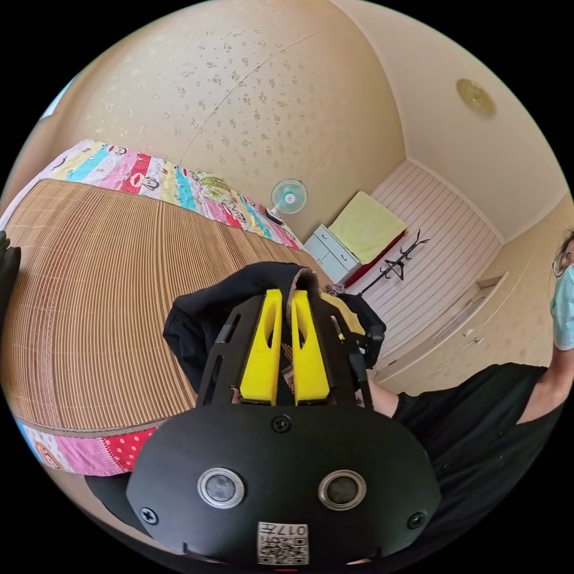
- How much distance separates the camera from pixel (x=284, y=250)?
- 1.37 m
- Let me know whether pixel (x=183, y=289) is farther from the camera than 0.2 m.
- Yes
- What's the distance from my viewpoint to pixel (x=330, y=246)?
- 2.69 m
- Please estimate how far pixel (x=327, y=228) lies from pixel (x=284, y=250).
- 1.71 m
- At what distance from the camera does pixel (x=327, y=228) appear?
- 2.74 m
